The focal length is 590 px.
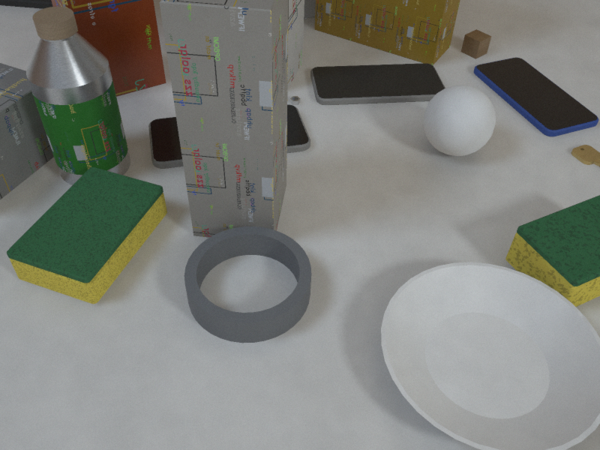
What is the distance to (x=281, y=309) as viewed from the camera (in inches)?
16.09

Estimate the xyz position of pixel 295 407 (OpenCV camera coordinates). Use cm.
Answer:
(-0.3, 11.9, 38.2)

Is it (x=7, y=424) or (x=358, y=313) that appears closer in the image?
(x=7, y=424)

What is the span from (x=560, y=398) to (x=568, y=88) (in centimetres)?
41.8

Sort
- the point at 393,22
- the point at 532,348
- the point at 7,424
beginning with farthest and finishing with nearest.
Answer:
the point at 393,22
the point at 532,348
the point at 7,424

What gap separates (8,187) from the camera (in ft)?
1.70

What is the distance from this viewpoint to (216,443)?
364 millimetres

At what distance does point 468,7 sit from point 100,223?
609 millimetres

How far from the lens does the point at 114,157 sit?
52.3 centimetres

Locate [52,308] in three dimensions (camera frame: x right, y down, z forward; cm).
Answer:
(-18.3, 6.2, 43.4)

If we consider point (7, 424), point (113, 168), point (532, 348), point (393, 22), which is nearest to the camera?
point (7, 424)

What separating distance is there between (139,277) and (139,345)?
6.4cm

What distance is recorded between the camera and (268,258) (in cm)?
47.4

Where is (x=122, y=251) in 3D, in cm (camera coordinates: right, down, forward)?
(-13.6, 2.0, 45.1)

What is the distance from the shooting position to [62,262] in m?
0.42

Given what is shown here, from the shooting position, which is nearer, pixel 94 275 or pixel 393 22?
pixel 94 275

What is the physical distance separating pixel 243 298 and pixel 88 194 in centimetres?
15.5

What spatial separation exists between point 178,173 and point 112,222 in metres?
0.11

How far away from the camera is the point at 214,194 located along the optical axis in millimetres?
453

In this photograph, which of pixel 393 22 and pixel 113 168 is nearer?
pixel 113 168

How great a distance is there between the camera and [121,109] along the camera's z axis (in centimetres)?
61.9

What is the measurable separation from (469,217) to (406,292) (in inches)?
4.99

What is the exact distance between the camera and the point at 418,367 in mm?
397
